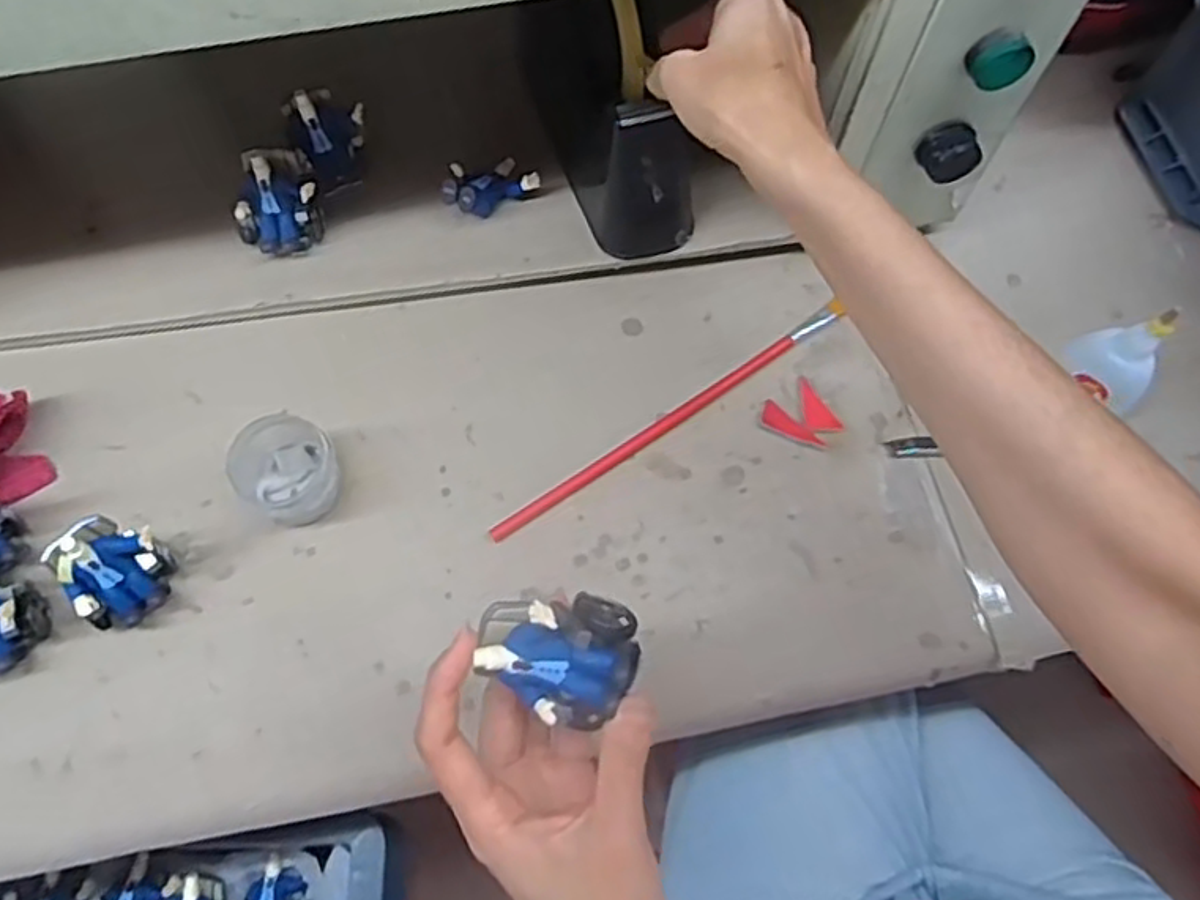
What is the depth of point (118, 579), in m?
0.433
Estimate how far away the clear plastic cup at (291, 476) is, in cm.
48.8
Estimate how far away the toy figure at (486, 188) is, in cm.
54.6
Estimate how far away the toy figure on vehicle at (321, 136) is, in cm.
55.6
